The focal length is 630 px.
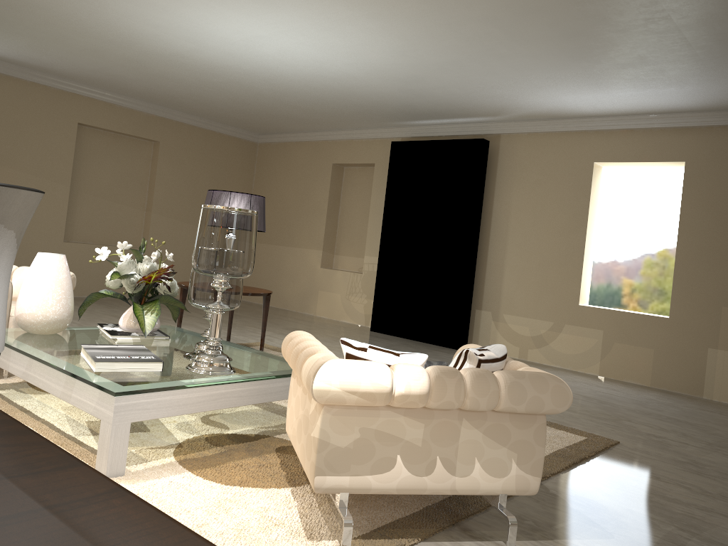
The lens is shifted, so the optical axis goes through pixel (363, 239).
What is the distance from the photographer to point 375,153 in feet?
24.8

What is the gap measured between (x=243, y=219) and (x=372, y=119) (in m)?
4.75

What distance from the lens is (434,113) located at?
6446 millimetres

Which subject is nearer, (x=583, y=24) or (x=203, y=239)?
(x=203, y=239)

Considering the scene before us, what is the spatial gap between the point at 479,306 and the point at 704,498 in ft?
12.7

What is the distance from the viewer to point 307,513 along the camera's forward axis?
2.04m

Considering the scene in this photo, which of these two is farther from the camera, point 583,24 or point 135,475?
point 583,24

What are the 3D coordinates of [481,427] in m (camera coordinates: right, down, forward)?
(0.37, 0.59, 1.96)

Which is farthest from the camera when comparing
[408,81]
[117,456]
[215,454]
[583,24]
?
[408,81]

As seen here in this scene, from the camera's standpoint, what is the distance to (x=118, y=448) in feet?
7.04

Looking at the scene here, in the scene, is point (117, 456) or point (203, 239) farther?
point (203, 239)

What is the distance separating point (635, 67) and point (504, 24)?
1.16 m

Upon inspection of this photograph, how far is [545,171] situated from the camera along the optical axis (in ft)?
20.2

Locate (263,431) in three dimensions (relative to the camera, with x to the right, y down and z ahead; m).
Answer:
(-0.45, 0.87, 2.85)

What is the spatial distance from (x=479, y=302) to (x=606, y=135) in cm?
204

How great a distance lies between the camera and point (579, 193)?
5.92m

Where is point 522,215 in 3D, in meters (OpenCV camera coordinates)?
(1.58, -0.23, 6.28)

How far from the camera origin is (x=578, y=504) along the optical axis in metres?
2.43

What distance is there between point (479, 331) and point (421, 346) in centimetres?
66

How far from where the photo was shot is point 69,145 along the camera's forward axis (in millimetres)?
6935

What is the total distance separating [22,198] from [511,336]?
538 centimetres

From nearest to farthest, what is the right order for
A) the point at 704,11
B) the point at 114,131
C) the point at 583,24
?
the point at 704,11 → the point at 583,24 → the point at 114,131

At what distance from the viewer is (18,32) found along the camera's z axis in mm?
5257
